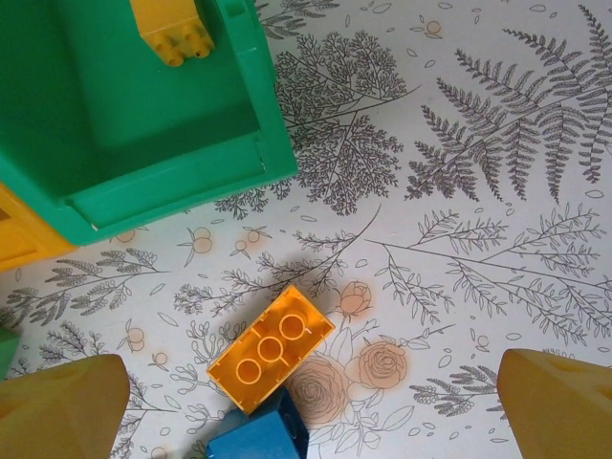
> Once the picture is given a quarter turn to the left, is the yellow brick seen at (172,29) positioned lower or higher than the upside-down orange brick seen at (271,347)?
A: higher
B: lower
B
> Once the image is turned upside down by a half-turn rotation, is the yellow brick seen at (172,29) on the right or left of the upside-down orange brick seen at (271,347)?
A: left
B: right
B
